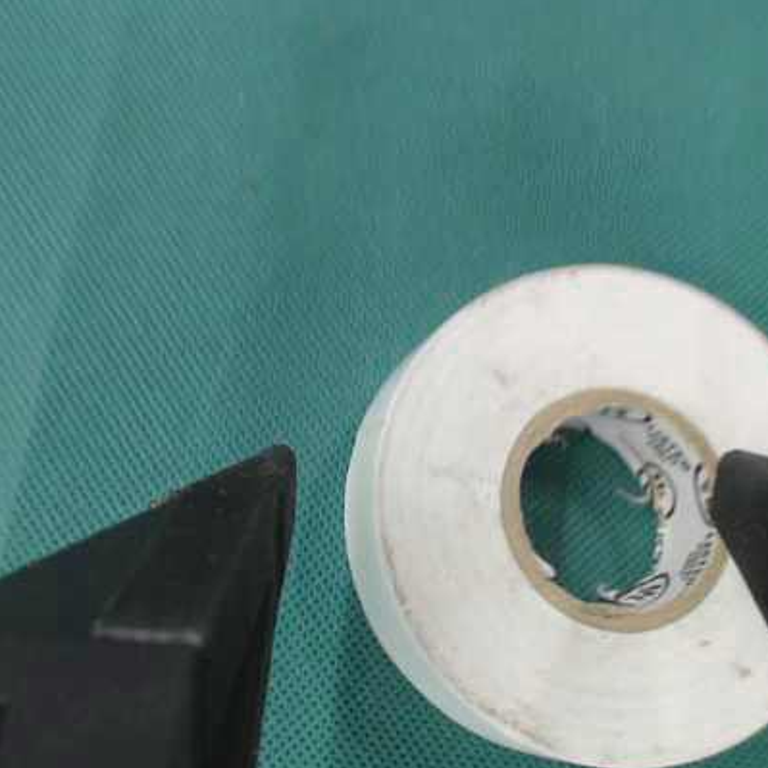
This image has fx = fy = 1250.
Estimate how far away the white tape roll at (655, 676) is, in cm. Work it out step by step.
Physical size ≈ 7.5 cm
Edge pixels: (539, 753), (633, 270)
Apparent size = √((633 - 539)² + (753 - 270)²) = 492 px
Depth = focal length · physical size / apparent size = 1250 · 7.5 / 492 = 19.1 cm
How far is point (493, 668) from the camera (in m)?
0.181
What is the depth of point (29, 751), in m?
0.077
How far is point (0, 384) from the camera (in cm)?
19.6
